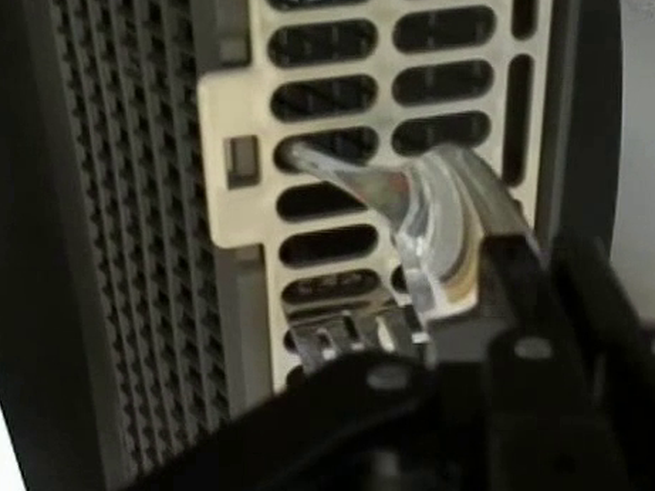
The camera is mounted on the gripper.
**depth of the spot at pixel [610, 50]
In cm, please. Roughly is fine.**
47 cm

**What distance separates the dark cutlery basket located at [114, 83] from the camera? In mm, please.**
270 mm

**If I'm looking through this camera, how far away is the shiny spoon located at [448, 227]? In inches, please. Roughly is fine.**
7 in

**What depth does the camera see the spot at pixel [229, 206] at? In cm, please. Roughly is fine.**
22 cm

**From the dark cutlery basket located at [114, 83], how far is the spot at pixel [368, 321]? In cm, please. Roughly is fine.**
9 cm

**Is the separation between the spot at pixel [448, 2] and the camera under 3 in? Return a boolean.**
false

